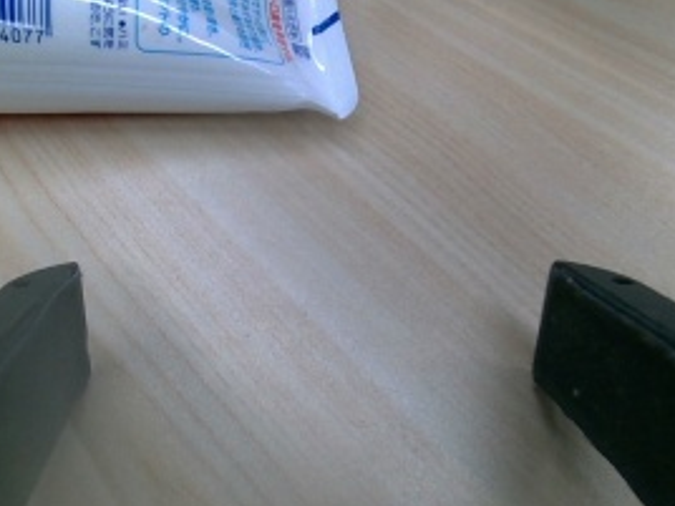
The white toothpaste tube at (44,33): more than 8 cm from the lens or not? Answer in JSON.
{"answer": true}

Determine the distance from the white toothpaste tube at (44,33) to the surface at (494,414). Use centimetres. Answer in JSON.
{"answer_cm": 11.9}

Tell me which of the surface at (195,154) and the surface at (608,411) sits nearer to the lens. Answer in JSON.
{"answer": "surface at (608,411)"}

